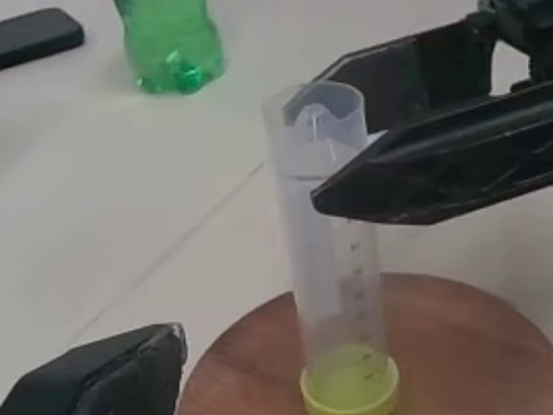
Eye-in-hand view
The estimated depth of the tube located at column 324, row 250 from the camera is 26 centimetres.
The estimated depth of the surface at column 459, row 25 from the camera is 28 centimetres.
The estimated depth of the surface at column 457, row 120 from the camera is 21 centimetres.
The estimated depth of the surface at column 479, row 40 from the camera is 28 centimetres.
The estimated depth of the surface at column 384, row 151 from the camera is 21 centimetres.
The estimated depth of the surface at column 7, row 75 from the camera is 63 centimetres.
